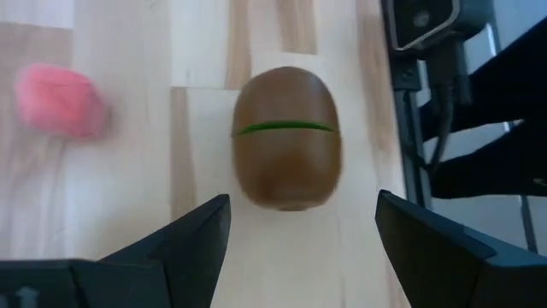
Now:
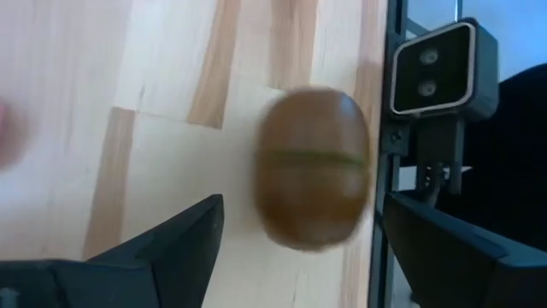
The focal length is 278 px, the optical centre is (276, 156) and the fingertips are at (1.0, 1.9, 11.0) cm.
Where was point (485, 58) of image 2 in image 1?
out of view
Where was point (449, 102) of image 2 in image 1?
[441, 22]
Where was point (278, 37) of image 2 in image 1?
[282, 12]
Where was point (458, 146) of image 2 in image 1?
[460, 61]
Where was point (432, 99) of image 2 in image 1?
[427, 26]
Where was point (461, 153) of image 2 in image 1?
[464, 66]
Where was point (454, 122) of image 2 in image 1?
[452, 41]
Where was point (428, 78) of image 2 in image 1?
[421, 9]
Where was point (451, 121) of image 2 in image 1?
[450, 41]
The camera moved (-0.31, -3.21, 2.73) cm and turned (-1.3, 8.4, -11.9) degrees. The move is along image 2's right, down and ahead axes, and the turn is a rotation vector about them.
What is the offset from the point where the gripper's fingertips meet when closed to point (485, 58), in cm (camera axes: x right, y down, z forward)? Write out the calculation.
In image 1: out of view, so can't triangulate
Depth: about 13.2 cm
Right of the camera: about 10.1 cm
Down from the camera: about -4.7 cm
Offset = (right, down, depth) - fingertips = (10.1, -4.7, 13.2) - (1.0, 1.9, 11.0) = (9.1, -6.6, 2.2) cm
Between the fingers? no
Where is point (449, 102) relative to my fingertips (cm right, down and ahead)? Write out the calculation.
In image 1: (441, 22)
Lens distortion: small
Corrected for the turn = (441, 22) rotated by (1.3, -8.4, 11.9) degrees = (414, 55)
Parallax in y = 55 - 102 = -47 px
Pixels from centre = 55 - 156 = -101 px
Depth = (focal length * move down - pixels from centre * move ahead) / parallax = (278 * (-3.21) - (-101) * 2.73) / (-47) = (-892.38 - (-275.73)) / (-47) = -616.65 / (-47) = 13.1 cm
Right of the camera = (x - centre x) * depth / focal length = (449 - 276) * 13.1 / 278 = 8.2 cm
Down from the camera = (y - centre y) * depth / focal length = (102 - 156) * 13.1 / 278 = -2.5 cm
Offset = (right, down, depth) - fingertips = (8.2, -2.5, 13.1) - (1.0, 1.9, 11.0) = (7.2, -4.4, 2.1) cm
Between the fingers? no
